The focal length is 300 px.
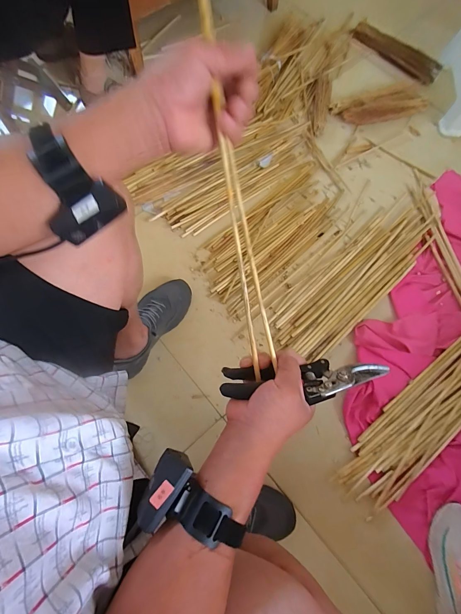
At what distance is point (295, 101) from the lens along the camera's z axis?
1.00 meters

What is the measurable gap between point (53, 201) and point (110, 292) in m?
0.14

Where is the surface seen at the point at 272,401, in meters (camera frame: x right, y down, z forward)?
(0.045, 0.101, 0.316)

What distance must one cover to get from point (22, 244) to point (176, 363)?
515 mm

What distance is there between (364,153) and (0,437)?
1.10 metres

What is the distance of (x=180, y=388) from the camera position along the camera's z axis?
75.4cm

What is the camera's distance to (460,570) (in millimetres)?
595

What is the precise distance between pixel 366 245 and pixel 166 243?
22.74 inches

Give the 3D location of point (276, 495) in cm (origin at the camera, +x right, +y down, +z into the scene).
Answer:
(10.2, 41.6, 65.7)

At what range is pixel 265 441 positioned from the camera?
307 mm

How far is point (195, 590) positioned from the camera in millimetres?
258

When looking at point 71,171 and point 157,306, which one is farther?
point 157,306

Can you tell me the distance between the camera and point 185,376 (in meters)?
0.76

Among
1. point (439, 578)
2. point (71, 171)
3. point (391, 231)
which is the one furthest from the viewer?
point (391, 231)

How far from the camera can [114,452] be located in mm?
326

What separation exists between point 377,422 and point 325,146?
2.829 feet

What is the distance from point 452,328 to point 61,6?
4.131 feet

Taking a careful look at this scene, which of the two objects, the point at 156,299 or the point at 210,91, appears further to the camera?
the point at 156,299

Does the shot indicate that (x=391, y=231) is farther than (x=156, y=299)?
Yes

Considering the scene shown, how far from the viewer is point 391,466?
0.69 meters

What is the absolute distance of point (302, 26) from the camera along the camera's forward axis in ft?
3.51

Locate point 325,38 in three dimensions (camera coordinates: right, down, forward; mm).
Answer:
(352, -996, 1103)

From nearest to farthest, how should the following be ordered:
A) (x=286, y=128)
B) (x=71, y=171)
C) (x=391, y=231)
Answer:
1. (x=71, y=171)
2. (x=391, y=231)
3. (x=286, y=128)
